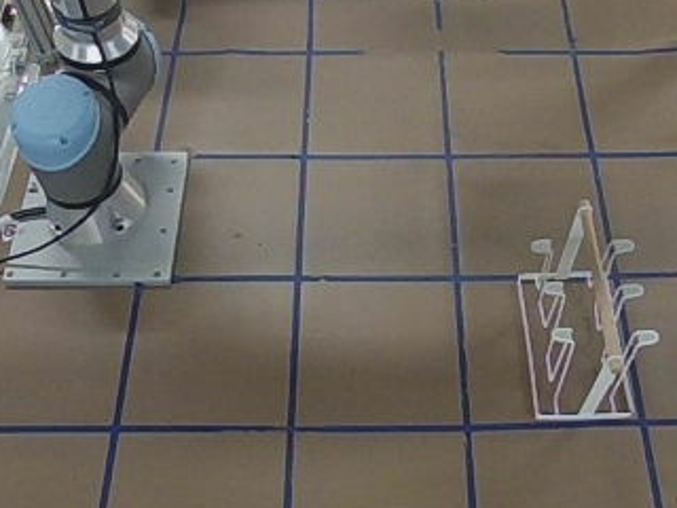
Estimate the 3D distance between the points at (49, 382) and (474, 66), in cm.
89.2
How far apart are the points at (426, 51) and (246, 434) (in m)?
0.788
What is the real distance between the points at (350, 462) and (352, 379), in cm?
12.1
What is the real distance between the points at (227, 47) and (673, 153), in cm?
81.2
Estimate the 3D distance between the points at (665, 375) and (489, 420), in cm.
26.1
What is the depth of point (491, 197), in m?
1.258
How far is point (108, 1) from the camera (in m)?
1.018
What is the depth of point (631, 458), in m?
1.036
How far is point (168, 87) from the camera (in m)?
1.381
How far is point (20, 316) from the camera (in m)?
1.151
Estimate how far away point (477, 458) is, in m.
1.041
